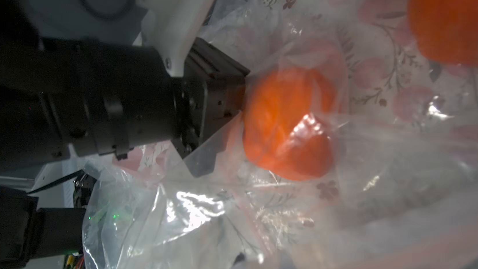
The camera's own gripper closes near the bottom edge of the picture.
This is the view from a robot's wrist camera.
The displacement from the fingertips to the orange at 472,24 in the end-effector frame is 0.110 m right, 0.100 m up and 0.060 m forward.
